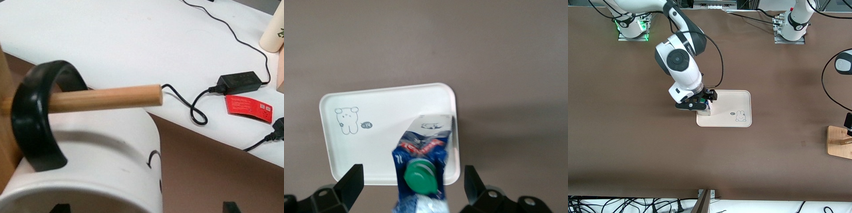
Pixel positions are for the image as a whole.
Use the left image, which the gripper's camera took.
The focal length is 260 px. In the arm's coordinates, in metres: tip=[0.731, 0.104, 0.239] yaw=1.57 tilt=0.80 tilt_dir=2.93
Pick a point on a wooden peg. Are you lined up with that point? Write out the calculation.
Wooden peg: pixel (106, 98)
Going straight down, the gripper lands at: (148, 208)
Error right in the picture ≈ -0.031 m
Error up in the picture ≈ 0.022 m
Picture right, in the arm's axes = (cos(yaw), sin(yaw)) = (cos(1.57), sin(1.57)) = (0.001, 1.000)
Picture up, in the arm's axes = (-sin(yaw), cos(yaw)) = (-1.000, 0.001)
Move = error right · picture right + error up · picture up = -0.031 · (0.001, 1.000) + 0.022 · (-1.000, 0.001) = (-0.022, -0.031) m
New position = tip + move = (0.731, 0.104) + (-0.022, -0.031) = (0.709, 0.073) m
Distance to move = √((-0.022)² + (-0.031)²) = 0.038 m
Lined up (within 0.02 m)? 0.038 ≥ 0.02, so no
